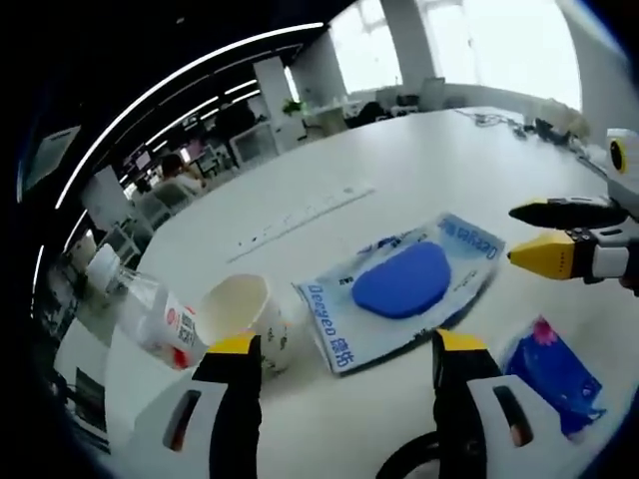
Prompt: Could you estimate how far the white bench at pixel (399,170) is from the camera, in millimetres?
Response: About 425 mm from the camera.

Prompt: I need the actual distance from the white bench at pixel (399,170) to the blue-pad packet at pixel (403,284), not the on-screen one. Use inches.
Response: Around 12.2 in, point to point.

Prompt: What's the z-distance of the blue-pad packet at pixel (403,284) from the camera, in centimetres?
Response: Approximately 20.0 cm.

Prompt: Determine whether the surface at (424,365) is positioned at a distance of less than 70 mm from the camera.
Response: nope

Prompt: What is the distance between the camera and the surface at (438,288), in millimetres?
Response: The surface at (438,288) sits about 184 mm away.

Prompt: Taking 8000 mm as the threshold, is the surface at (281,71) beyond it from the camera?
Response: nope

